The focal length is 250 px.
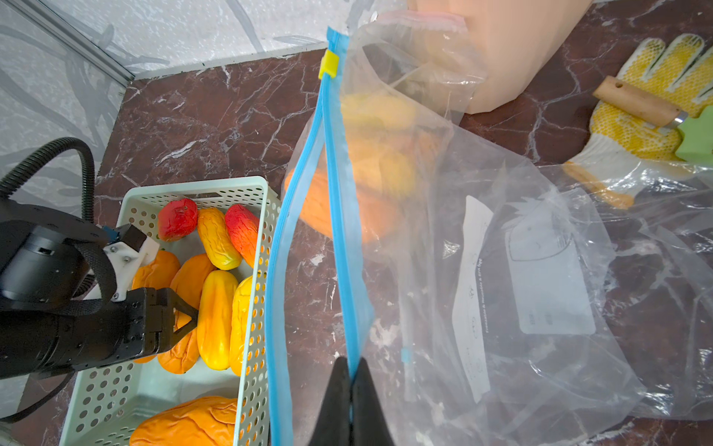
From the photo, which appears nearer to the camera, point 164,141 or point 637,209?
point 637,209

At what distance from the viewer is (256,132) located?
1.517ft

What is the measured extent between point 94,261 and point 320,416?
24.5 centimetres

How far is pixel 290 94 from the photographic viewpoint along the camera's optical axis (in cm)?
46.3

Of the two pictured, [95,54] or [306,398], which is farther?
[95,54]

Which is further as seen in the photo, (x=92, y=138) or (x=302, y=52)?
(x=92, y=138)

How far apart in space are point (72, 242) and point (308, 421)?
0.31 metres

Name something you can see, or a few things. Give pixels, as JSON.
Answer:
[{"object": "zip-top bag", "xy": [501, 270]}, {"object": "yellow slider", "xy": [329, 63]}, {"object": "zipper", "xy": [339, 231]}]

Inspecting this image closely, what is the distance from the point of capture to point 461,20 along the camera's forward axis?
8.95 inches

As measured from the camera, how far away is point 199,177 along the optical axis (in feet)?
1.55

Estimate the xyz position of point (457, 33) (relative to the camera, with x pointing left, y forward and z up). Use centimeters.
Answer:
(-10.5, 24.0, 17.1)

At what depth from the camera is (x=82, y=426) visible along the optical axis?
0.32 metres

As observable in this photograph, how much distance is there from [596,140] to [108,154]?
0.88 metres

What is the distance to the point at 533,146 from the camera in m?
0.33

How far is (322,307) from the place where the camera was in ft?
1.16

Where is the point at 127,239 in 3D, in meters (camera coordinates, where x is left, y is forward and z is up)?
(0.271, 0.307, -0.017)

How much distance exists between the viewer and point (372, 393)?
7.4cm

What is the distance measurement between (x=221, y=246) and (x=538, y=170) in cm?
43.6
